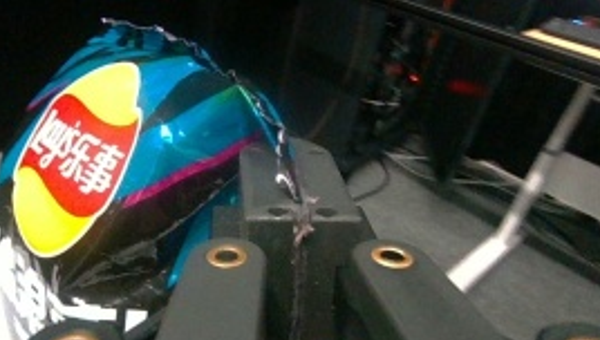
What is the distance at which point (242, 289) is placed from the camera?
6.6 cm

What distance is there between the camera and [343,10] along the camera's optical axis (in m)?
1.435

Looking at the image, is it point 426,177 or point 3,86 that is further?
point 426,177

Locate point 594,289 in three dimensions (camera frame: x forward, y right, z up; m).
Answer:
(1.675, 0.914, -0.375)

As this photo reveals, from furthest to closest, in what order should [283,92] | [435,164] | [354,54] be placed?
1. [435,164]
2. [283,92]
3. [354,54]

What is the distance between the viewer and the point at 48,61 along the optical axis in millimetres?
1282

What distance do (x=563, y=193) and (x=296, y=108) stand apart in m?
0.857

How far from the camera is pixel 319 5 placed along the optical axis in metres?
1.453

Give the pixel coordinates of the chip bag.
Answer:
(117,182)

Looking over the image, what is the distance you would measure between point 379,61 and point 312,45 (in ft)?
1.553

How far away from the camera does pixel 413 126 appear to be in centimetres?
216.1

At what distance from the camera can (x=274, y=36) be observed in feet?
5.065

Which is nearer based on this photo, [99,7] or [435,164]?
[99,7]

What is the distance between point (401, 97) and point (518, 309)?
866mm

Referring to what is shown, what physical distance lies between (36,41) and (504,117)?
167.6 cm

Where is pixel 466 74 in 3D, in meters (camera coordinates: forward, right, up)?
(1.755, 0.564, 0.328)

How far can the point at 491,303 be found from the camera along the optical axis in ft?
4.956

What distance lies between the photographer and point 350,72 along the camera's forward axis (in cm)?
151.0
